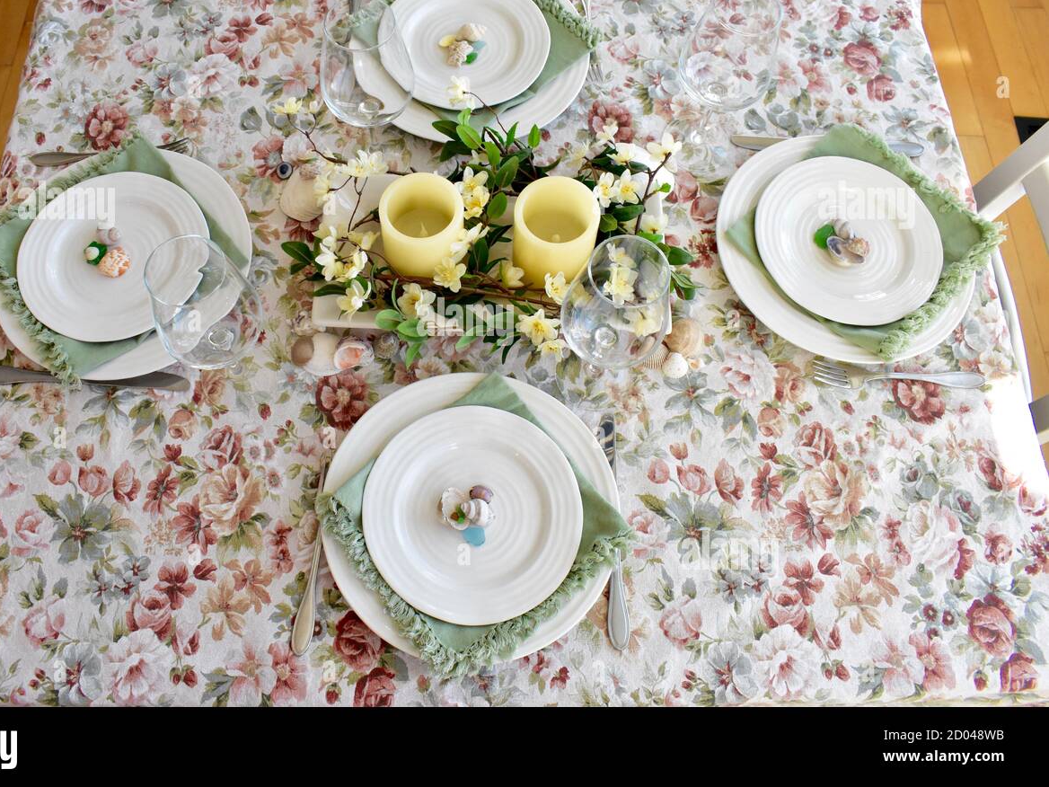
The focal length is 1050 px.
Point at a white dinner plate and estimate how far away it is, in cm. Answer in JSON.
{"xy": [421, 408], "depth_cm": 103.3}
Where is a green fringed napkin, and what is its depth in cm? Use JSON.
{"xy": [475, 638], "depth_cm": 93.9}
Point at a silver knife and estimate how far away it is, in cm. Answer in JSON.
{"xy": [616, 565], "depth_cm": 97.6}
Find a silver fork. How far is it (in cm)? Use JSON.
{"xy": [862, 376], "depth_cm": 105.6}
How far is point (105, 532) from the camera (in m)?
1.006
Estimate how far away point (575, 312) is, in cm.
94.2
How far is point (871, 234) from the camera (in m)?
1.097
